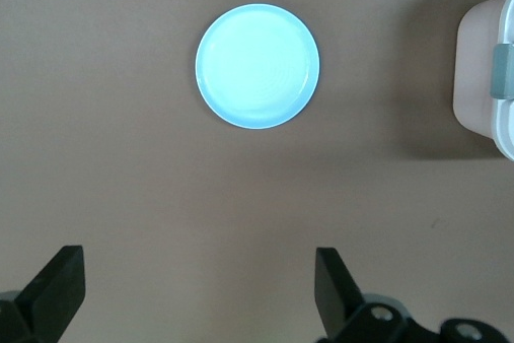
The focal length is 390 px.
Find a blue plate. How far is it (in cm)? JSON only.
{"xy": [258, 61], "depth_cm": 59.9}
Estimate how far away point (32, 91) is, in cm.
61.1
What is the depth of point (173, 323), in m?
0.675
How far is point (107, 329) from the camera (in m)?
0.676
